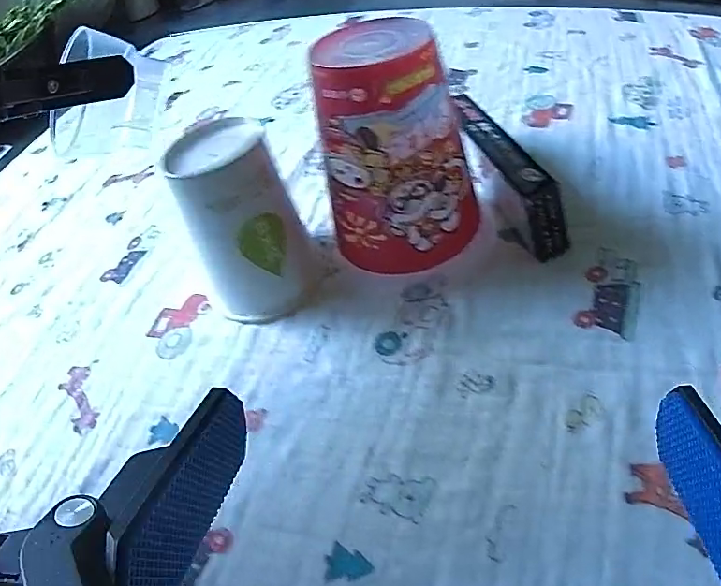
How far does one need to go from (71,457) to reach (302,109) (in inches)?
12.34

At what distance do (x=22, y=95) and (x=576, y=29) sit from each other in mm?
459

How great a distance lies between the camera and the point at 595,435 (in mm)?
205

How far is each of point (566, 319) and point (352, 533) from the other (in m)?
0.131

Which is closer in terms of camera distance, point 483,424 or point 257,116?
point 483,424

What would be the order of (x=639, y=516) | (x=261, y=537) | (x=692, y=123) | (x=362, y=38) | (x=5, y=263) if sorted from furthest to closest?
(x=5, y=263) → (x=692, y=123) → (x=362, y=38) → (x=261, y=537) → (x=639, y=516)

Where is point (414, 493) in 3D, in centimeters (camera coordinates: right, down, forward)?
(1.9, 7.6, 20.8)

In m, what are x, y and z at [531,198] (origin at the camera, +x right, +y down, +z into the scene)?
(0.076, -0.042, 0.247)

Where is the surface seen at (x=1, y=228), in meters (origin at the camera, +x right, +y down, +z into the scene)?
(-0.323, -0.048, 0.440)

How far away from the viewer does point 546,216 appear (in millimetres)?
254

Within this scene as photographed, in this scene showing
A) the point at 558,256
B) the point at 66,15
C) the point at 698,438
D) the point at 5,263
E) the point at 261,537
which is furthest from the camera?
the point at 66,15

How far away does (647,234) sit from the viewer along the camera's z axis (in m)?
0.270

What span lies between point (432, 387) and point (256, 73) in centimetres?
40.1

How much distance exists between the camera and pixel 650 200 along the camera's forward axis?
286mm

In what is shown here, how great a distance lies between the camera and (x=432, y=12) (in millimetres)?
545

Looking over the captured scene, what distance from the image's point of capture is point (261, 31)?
24.41 inches

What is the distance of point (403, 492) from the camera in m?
0.210

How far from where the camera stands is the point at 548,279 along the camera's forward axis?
0.265m

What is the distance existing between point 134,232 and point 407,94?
0.239 meters

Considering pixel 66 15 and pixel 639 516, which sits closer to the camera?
pixel 639 516

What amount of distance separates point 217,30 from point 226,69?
0.155 metres

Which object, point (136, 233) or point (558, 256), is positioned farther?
point (136, 233)

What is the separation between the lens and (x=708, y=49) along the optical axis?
0.395 m
